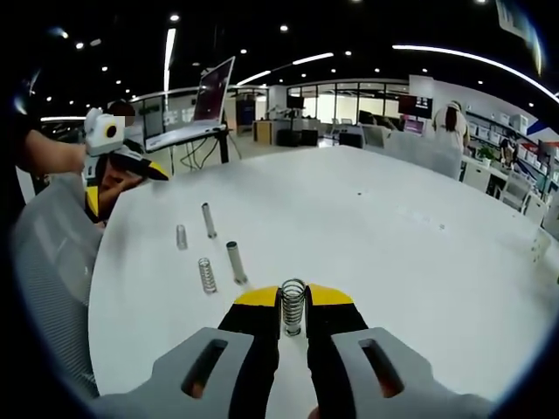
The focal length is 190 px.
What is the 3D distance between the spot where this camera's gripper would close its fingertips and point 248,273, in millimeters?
104

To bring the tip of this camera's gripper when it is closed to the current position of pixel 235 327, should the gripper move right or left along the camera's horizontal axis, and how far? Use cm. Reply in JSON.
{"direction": "left", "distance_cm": 2.5}

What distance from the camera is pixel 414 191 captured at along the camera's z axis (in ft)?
1.492

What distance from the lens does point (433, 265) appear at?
201 mm

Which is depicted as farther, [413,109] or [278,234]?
[413,109]

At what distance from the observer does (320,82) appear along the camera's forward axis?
5.011 metres

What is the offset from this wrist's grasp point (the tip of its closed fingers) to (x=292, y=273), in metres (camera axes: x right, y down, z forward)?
(0.002, 0.021, 0.090)

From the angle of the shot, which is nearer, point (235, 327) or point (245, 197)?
point (235, 327)

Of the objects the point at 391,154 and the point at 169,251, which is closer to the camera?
the point at 169,251

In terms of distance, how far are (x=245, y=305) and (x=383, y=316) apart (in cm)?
15.5

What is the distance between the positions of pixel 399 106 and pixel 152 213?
3675mm

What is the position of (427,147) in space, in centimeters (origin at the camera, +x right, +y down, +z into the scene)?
(73.7, -31.0, 73.0)

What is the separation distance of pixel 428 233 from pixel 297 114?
17.809 ft

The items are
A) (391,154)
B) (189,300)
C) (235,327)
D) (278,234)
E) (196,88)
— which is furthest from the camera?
(196,88)

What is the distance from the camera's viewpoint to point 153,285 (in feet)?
0.580

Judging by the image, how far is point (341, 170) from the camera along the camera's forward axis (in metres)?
0.595

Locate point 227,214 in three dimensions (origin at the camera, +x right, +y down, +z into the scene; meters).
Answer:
(-0.114, 0.016, 0.342)

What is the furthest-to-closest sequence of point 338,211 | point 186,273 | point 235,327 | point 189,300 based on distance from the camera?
point 338,211, point 186,273, point 189,300, point 235,327

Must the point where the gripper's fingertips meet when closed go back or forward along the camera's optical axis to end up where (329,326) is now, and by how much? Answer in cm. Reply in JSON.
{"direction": "back", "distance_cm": 6.3}

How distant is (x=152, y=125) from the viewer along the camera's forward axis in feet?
13.359

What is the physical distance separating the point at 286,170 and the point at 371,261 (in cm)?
42.4

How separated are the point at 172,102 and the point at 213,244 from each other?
603.4 centimetres

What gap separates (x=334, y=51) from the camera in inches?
126.92

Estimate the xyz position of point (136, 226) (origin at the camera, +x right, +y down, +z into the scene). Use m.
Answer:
(-0.312, 0.043, 0.290)

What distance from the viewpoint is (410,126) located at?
2555mm

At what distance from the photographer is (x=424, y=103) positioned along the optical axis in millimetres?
2048

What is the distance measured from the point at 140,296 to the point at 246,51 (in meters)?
5.221
